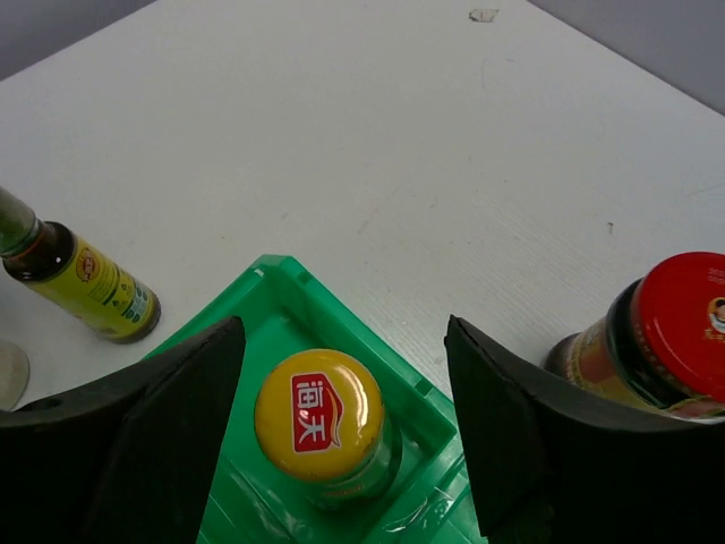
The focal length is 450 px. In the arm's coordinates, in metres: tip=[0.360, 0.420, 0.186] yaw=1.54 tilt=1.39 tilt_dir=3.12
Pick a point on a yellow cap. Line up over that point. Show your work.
Yellow cap: pixel (318, 408)
Going straight down, the gripper lands at: (360, 421)
Error right in the image ~ -0.003 m
Error up in the image ~ -0.033 m (as if seen from straight overhead; perspective puts the point's pixel above the landing spot)
Image right, in the arm's axes = (cos(yaw), sin(yaw)) = (cos(1.54), sin(1.54)) = (0.031, 1.000)
Image up, in the arm's axes = (-sin(yaw), cos(yaw)) = (-1.000, 0.031)
Move = error right * image right + error up * image up = -0.003 * (0.031, 1.000) + (-0.033) * (-1.000, 0.031) = (0.033, -0.004) m
Target = tip + move = (0.360, 0.420) + (0.033, -0.004) = (0.393, 0.416) m
Length of the move = sqrt(0.033**2 + (-0.004)**2) = 0.033 m
Already lined up (within 0.02 m)? 0.033 >= 0.02, so no
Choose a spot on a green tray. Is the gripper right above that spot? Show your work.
Green tray: pixel (288, 312)
Going straight down, the gripper lands at: (360, 421)
Error right in the image ~ -0.052 m
Error up in the image ~ 0.073 m
Image right, in the arm's axes = (cos(yaw), sin(yaw)) = (cos(1.54), sin(1.54)) = (0.031, 1.000)
Image up, in the arm's axes = (-sin(yaw), cos(yaw)) = (-1.000, 0.031)
Move = error right * image right + error up * image up = -0.052 * (0.031, 1.000) + 0.073 * (-1.000, 0.031) = (-0.075, -0.050) m
Target = tip + move = (0.360, 0.420) + (-0.075, -0.050) = (0.285, 0.370) m
Length of the move = sqrt((-0.075)**2 + (-0.050)**2) = 0.090 m
Lined up (within 0.02 m)? 0.090 >= 0.02, so no
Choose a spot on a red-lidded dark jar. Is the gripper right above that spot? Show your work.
Red-lidded dark jar: pixel (653, 357)
Going straight down, the gripper lands at: (360, 421)
Error right in the image ~ 0.122 m
Error up in the image ~ 0.001 m
Image right, in the arm's axes = (cos(yaw), sin(yaw)) = (cos(1.54), sin(1.54)) = (0.031, 1.000)
Image up, in the arm's axes = (-sin(yaw), cos(yaw)) = (-1.000, 0.031)
Move = error right * image right + error up * image up = 0.122 * (0.031, 1.000) + 0.001 * (-1.000, 0.031) = (0.003, 0.122) m
Target = tip + move = (0.360, 0.420) + (0.003, 0.122) = (0.363, 0.542) m
Length of the move = sqrt(0.003**2 + 0.122**2) = 0.122 m
Lined up (within 0.02 m)? 0.122 >= 0.02, so no
